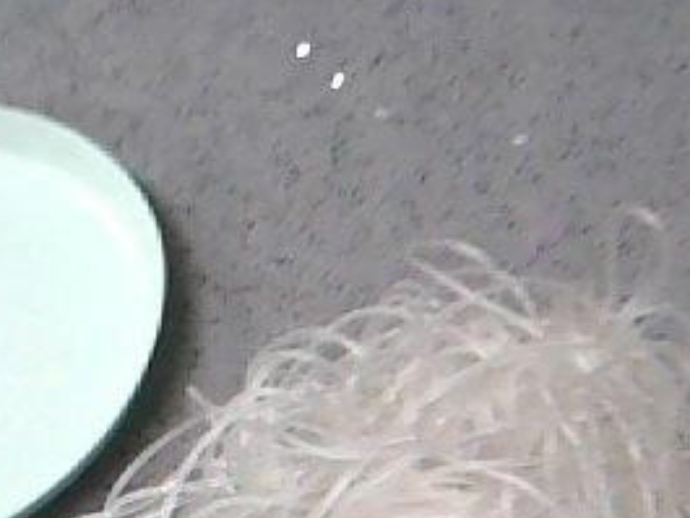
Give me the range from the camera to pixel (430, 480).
about 32.2 centimeters
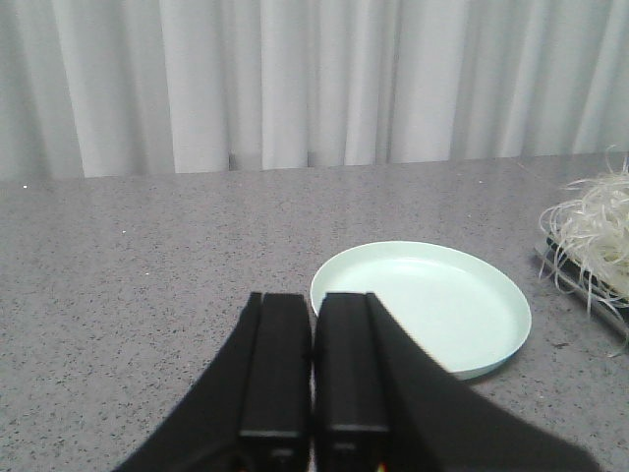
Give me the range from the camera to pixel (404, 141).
about 79.8 centimeters
